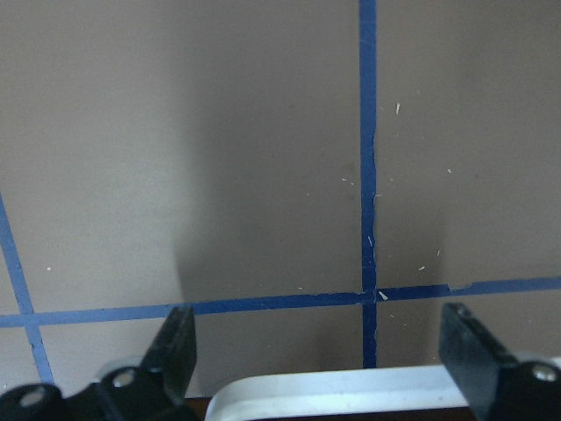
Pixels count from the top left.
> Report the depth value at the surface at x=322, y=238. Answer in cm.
27.1 centimeters
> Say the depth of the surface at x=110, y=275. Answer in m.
0.280 meters
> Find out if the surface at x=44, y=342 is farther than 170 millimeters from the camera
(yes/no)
Yes
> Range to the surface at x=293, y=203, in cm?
26.4 centimeters
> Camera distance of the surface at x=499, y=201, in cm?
26.4 centimeters
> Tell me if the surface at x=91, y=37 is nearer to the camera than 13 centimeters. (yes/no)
No
